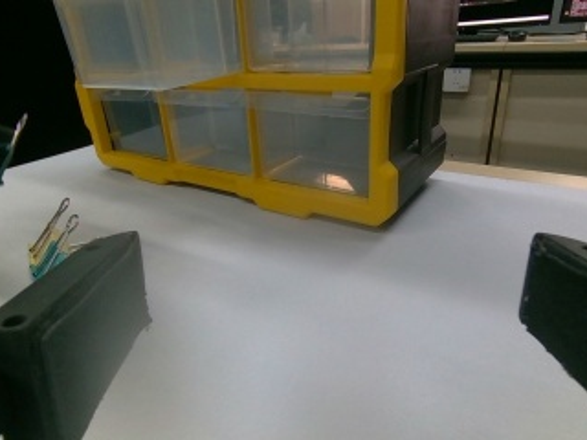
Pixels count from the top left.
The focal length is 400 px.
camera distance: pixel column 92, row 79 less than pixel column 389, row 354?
No
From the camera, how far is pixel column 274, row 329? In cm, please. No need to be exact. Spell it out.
Twenty-two centimetres
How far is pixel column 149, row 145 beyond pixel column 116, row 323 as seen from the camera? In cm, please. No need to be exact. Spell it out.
Thirty-seven centimetres
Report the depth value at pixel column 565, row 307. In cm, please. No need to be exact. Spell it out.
Seven centimetres
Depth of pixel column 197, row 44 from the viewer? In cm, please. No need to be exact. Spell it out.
Thirty centimetres
